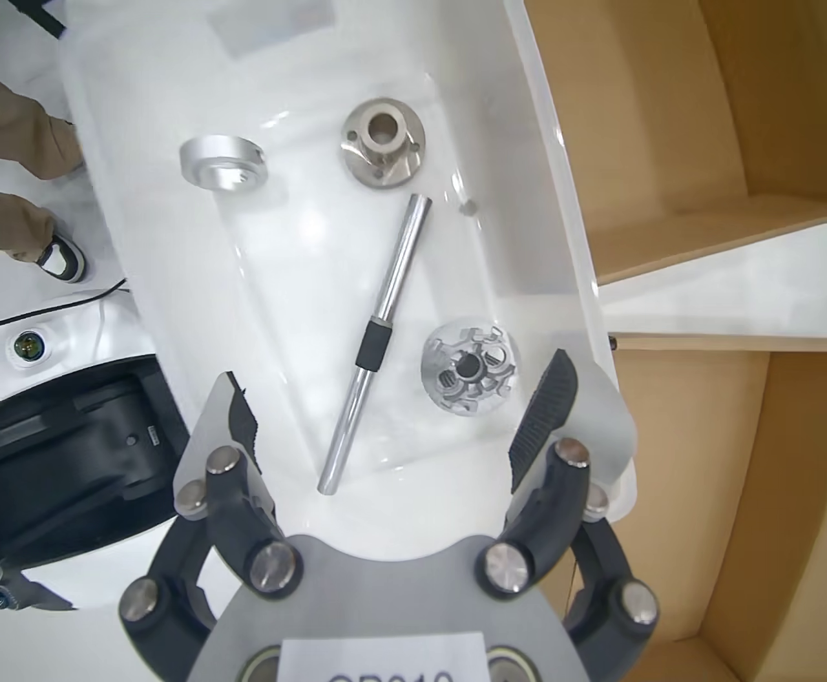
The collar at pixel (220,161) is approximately 4.6 cm in width.
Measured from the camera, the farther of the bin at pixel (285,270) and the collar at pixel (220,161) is the bin.
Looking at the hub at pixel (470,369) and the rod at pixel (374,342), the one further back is the rod.
